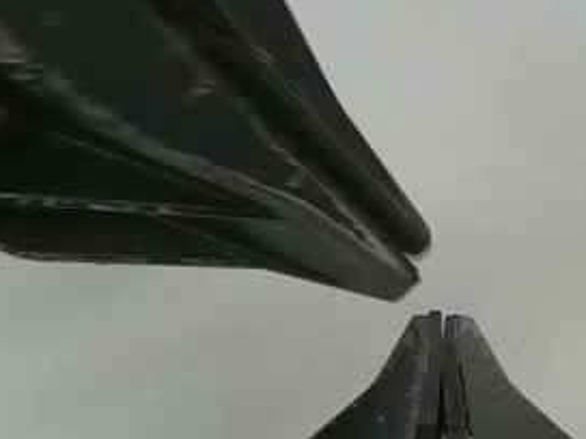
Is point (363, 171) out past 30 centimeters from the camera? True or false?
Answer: False.
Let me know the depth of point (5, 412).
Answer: ~37.0 centimeters.
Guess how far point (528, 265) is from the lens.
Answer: ~41.9 centimeters.
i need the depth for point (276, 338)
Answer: ~39.1 centimeters.
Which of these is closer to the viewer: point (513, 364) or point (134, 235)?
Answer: Point (134, 235).
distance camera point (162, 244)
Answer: ~17.0 centimeters.
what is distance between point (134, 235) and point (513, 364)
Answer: ~26.6 centimeters.
